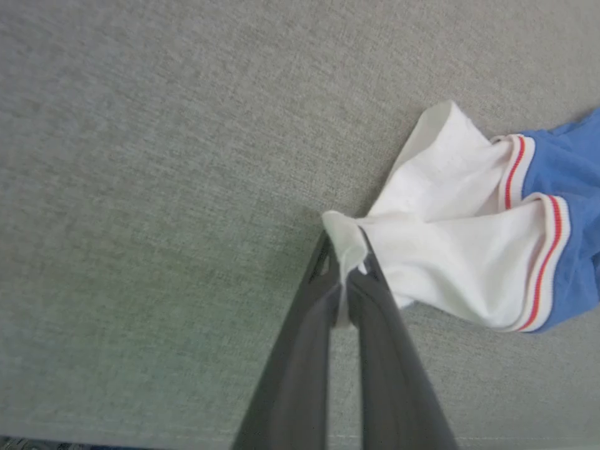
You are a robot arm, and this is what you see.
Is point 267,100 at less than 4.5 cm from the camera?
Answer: No
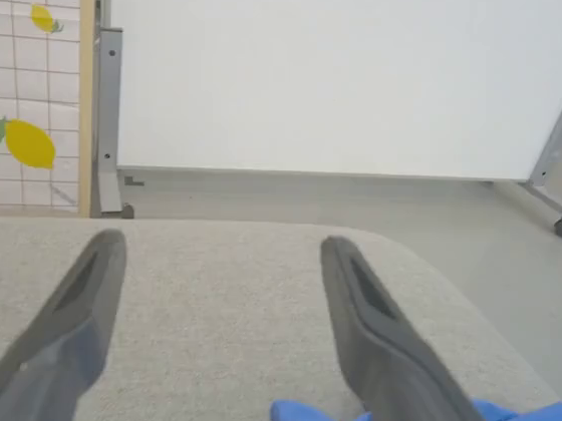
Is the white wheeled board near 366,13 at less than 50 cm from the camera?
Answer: No
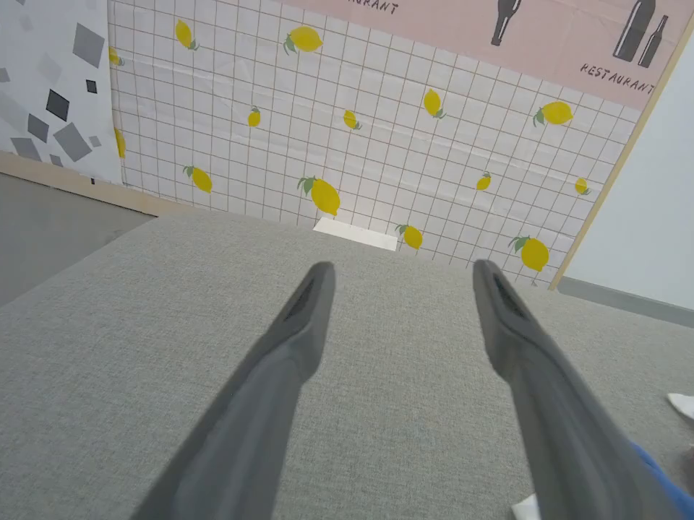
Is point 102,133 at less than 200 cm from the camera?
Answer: Yes
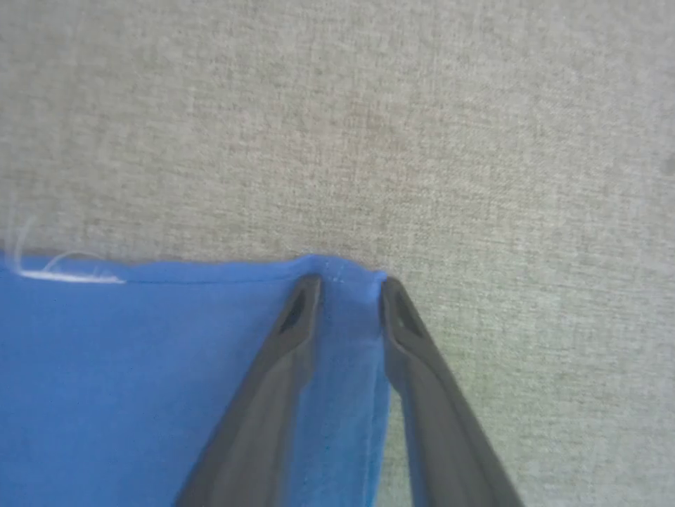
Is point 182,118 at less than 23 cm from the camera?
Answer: Yes
